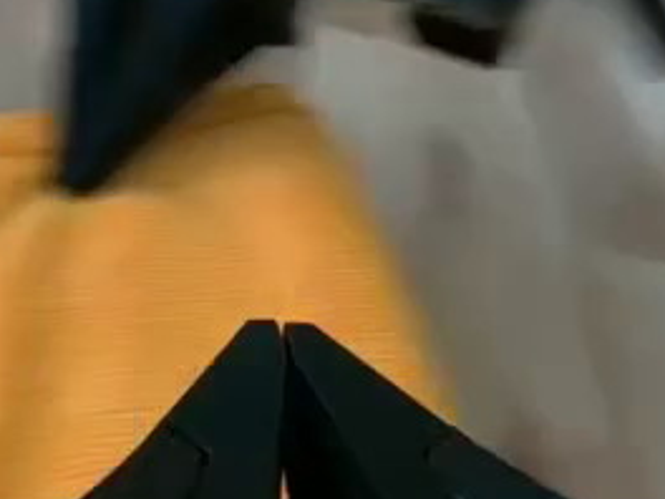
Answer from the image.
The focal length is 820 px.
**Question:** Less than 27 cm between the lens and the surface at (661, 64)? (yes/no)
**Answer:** No.

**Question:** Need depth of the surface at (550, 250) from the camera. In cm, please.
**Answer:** 26.4 cm, roughly.

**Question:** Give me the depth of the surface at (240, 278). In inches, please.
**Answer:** It's 7.6 in away.

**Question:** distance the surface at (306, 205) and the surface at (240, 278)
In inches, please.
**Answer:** About 1.1 in.

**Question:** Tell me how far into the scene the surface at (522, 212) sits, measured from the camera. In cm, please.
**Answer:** It's roughly 27.5 cm from the lens.

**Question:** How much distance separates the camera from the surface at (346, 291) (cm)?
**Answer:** The depth is 19.4 cm.

